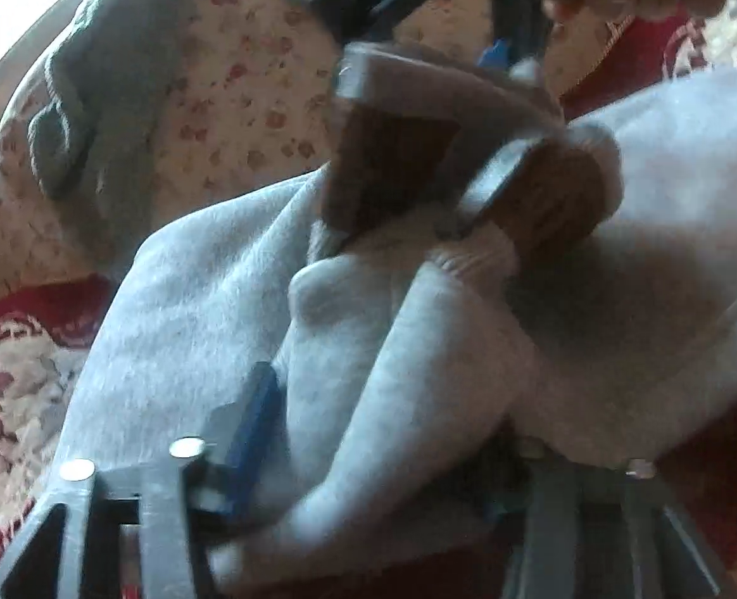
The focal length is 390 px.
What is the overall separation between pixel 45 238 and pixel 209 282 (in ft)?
1.913

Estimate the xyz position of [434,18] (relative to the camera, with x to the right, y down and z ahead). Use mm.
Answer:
(98, -397, 440)

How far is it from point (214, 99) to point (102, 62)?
8.36 inches

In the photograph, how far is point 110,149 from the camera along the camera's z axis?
0.432 metres

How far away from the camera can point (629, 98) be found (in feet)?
0.696

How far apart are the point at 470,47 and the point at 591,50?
0.645 feet

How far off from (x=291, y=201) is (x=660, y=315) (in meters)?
0.163

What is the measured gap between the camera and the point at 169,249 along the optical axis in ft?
0.629

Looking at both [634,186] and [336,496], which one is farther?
[634,186]

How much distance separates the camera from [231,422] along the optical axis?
9.2cm

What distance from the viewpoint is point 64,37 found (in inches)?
14.31

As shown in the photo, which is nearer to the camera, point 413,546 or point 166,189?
point 413,546

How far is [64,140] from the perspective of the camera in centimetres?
42.2

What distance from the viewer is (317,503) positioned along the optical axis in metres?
0.084

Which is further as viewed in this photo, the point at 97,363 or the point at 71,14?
the point at 71,14

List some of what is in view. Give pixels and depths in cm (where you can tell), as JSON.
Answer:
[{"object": "ribbed cuff", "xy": [479, 256]}, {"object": "grey garment", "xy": [109, 54], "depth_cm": 40.0}, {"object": "floral quilt", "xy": [248, 85], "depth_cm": 45.7}, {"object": "pale grey sweatpants", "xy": [647, 250]}]

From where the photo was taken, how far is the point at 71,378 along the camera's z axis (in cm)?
39.3

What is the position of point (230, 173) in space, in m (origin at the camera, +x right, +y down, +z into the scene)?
(-0.183, -0.165, 0.473)
